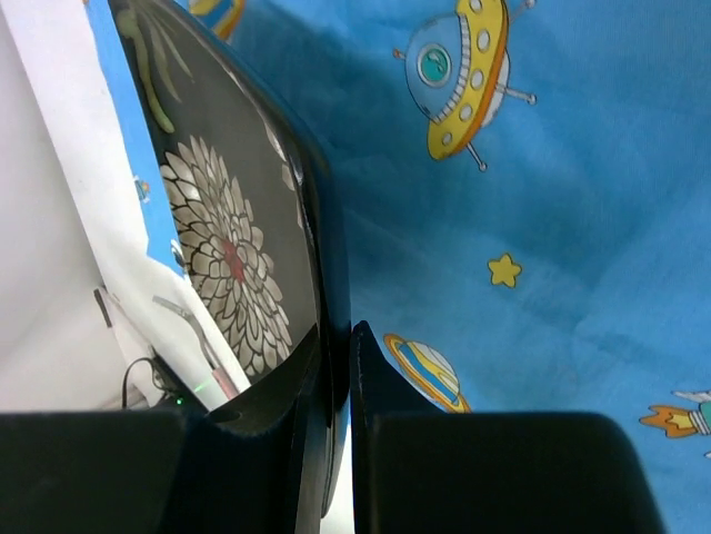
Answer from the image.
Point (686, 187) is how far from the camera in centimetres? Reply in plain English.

The camera sees point (686, 187) at a depth of 11.6 cm.

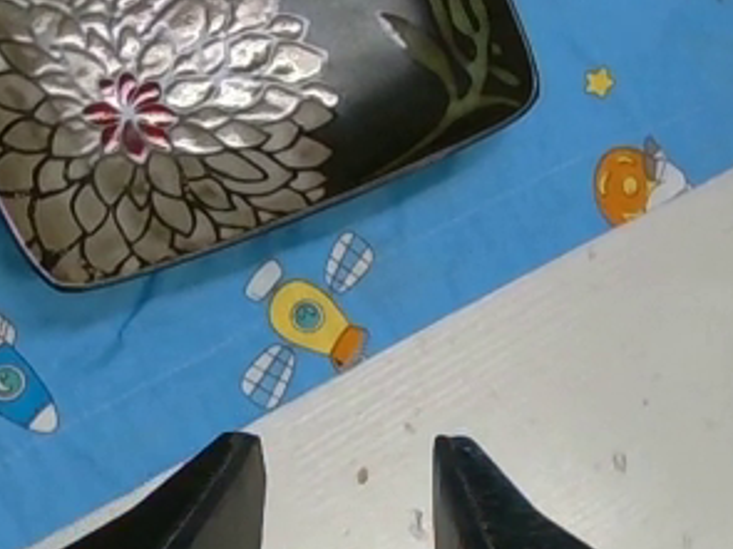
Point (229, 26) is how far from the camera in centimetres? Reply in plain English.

The camera sees point (229, 26) at a depth of 34.0 cm.

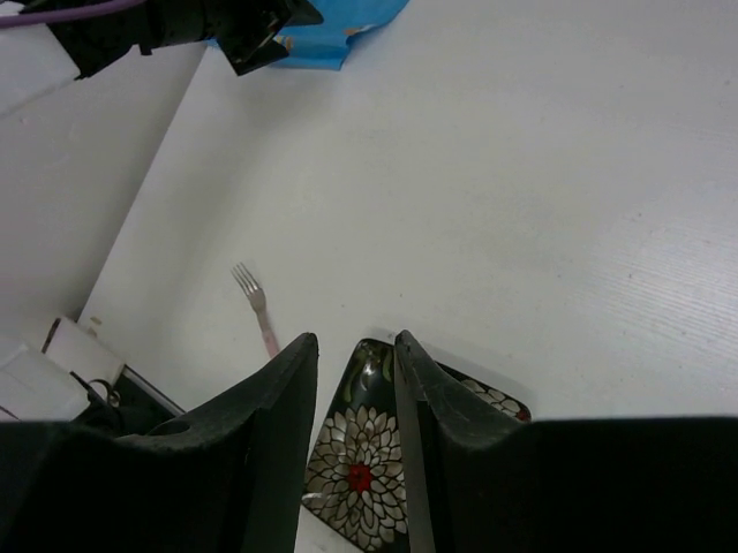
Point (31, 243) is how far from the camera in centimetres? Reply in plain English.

The camera sees point (31, 243) at a depth of 69.1 cm.

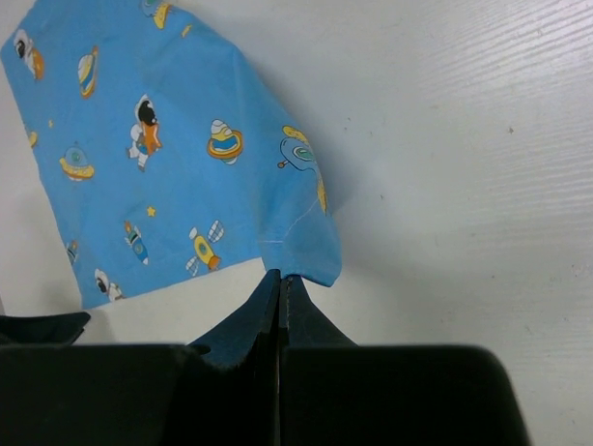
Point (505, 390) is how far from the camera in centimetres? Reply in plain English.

The camera sees point (505, 390) at a depth of 3.1 cm.

